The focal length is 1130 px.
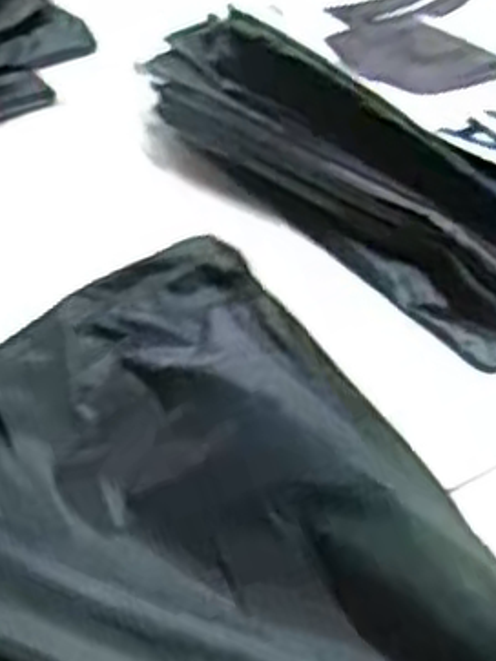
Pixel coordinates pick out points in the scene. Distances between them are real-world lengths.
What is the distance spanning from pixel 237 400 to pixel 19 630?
0.177 metres

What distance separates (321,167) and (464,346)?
5.12 inches

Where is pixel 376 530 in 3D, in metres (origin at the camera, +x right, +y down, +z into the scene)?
(0.051, 0.079, 0.445)

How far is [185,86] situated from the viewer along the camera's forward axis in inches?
26.63

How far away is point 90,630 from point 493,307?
0.325 metres

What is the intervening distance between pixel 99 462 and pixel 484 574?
0.195 m

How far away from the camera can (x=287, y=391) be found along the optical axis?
49.1 centimetres

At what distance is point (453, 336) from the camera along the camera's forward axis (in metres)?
0.592

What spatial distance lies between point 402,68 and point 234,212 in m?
0.134

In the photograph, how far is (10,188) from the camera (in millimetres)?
762

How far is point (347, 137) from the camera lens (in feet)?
2.060

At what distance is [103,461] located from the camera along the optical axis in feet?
1.727

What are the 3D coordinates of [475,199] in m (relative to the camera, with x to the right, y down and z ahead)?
(0.118, -0.067, 0.594)

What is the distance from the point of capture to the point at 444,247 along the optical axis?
24.03 inches

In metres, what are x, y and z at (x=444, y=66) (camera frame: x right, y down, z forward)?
(0.121, -0.160, 0.711)

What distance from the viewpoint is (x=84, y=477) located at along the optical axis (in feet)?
1.728

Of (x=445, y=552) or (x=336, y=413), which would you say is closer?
(x=445, y=552)

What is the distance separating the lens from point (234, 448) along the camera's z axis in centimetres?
49.7

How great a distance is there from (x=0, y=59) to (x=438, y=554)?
459 millimetres
